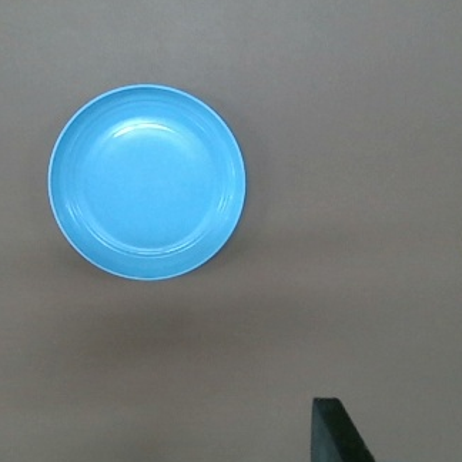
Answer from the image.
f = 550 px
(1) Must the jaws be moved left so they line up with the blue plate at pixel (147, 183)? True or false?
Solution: True
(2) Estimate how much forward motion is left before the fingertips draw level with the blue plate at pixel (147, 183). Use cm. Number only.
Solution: 41.3
